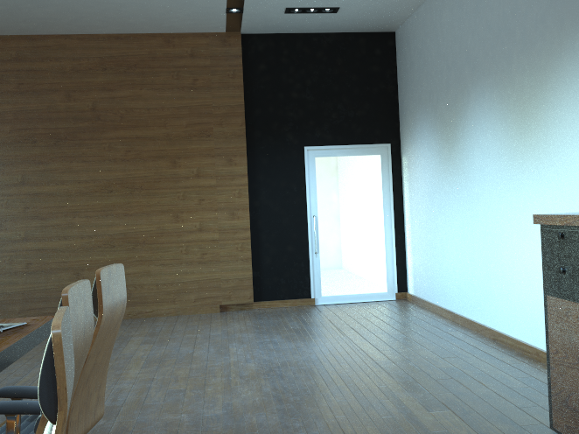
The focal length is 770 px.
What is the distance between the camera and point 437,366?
6236 mm

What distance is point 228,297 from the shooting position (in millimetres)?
10360

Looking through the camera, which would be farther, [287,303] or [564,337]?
[287,303]

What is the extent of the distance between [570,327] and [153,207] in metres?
7.11

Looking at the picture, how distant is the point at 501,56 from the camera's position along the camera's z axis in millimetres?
6727

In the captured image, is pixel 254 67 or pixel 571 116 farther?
pixel 254 67

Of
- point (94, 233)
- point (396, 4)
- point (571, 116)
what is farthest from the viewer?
point (94, 233)

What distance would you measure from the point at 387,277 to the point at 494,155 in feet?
12.9

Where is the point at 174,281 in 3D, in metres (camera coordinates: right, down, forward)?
(-1.50, 0.84, 10.29)

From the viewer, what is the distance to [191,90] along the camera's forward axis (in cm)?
1030

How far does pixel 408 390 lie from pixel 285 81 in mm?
5959

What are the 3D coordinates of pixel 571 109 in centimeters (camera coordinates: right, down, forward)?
(202, -77, 543)

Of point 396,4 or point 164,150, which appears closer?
point 396,4

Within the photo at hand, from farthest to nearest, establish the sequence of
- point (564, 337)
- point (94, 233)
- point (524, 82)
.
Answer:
point (94, 233) → point (524, 82) → point (564, 337)

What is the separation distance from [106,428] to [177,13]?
5706 mm

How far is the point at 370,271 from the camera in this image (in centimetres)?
1066

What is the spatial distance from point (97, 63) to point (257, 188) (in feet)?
8.62

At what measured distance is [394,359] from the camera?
662 cm

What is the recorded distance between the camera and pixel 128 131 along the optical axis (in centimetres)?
1023

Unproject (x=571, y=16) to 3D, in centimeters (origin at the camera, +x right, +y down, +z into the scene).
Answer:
(199, -142, 535)

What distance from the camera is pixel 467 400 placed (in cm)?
512

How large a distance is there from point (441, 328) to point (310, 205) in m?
3.10

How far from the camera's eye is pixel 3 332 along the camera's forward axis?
3840 mm
